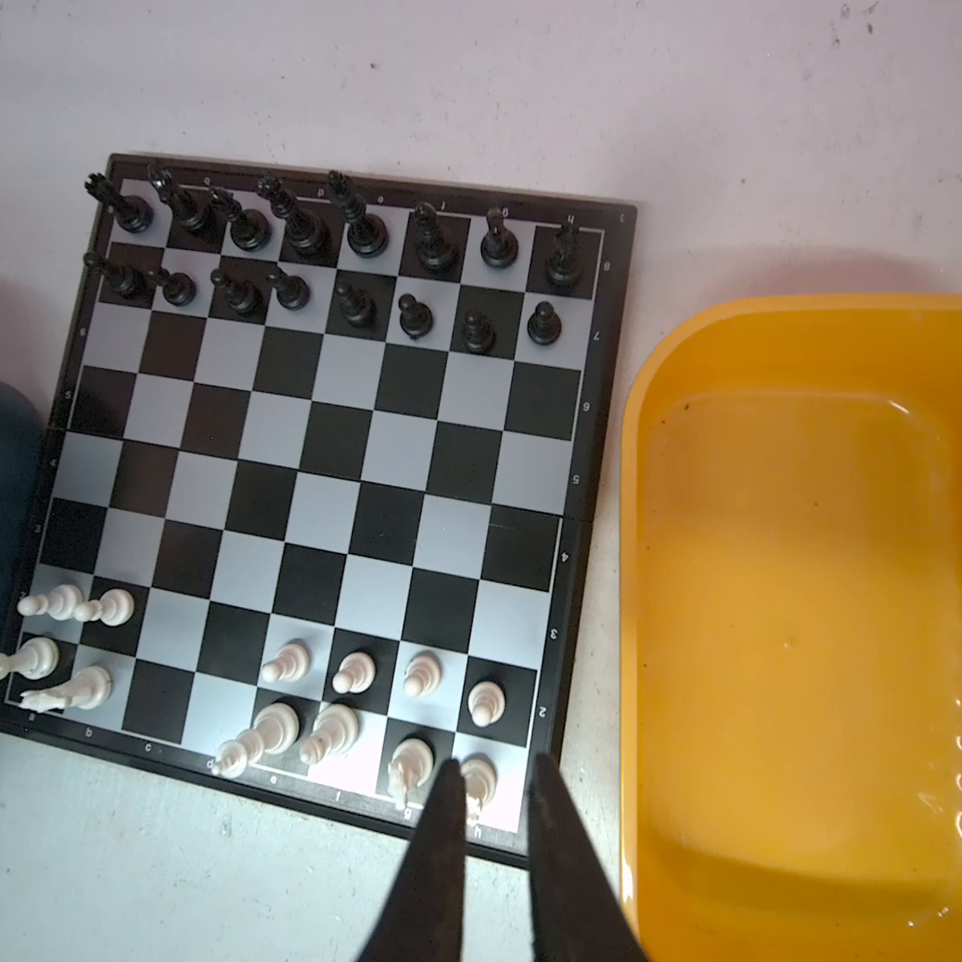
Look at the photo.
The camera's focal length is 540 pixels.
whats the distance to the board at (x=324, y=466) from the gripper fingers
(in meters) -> 0.191
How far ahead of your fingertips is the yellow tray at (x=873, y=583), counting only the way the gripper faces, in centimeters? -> 13.1
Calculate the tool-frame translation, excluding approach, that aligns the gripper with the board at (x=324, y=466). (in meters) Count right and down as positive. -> (-0.076, 0.025)
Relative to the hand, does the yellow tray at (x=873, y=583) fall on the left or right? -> right
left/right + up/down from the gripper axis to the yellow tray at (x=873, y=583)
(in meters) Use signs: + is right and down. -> (0.173, 0.059)
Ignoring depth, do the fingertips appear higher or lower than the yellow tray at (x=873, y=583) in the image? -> lower
